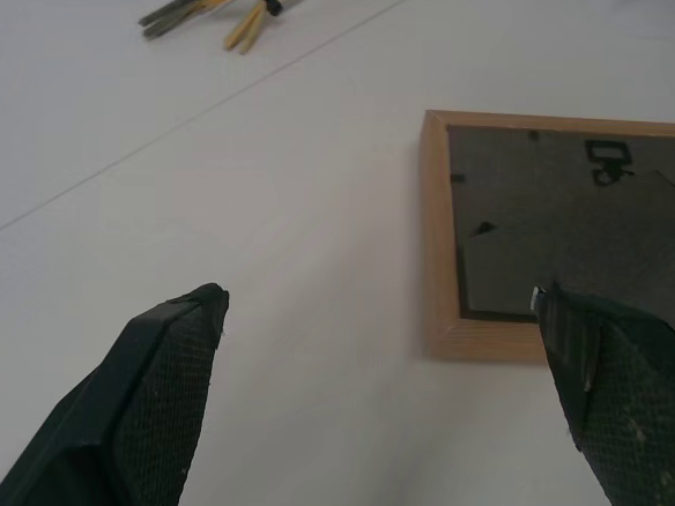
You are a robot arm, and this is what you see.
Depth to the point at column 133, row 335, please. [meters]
0.070 m
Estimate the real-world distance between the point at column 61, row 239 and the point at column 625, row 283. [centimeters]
23.3 cm
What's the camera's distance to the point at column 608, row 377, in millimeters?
72 mm
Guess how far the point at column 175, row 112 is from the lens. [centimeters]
23.8 cm
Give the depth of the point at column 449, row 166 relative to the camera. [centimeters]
19.9 cm
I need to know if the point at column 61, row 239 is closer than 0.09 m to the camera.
no
